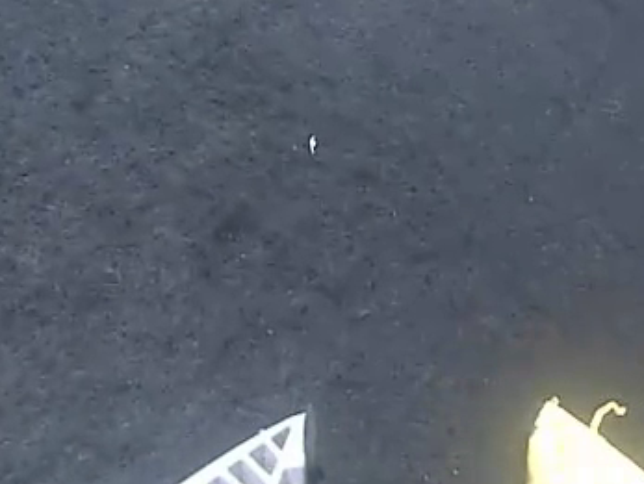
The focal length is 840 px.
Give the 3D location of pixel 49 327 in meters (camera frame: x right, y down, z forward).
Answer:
(-0.062, 0.020, 0.198)

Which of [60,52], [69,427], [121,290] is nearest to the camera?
[69,427]

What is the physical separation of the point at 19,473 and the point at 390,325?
0.311 ft

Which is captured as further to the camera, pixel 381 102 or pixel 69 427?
pixel 381 102

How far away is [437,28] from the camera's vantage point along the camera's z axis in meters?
0.297

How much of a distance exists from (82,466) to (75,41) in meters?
0.125

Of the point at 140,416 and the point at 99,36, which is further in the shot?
the point at 99,36

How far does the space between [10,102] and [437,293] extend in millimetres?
124

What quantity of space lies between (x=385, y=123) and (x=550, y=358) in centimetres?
8.9

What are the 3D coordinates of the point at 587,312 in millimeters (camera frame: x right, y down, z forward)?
(78, 21, 243)

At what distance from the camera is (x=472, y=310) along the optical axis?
0.762 ft

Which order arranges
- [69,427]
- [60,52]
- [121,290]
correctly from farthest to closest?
[60,52] > [121,290] > [69,427]

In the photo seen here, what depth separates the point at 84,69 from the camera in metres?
0.244

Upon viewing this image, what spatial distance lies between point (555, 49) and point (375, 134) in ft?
0.310

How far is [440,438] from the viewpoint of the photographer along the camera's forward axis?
20.7 cm

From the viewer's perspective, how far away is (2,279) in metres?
0.202

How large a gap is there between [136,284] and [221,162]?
46 millimetres

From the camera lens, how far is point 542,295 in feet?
0.794

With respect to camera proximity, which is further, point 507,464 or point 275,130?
point 275,130

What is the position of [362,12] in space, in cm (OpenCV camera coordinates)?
(1.4, -7.8, 29.1)

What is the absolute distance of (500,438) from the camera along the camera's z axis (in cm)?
21.2

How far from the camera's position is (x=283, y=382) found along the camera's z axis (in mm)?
205

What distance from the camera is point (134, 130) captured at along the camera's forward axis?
0.237 m
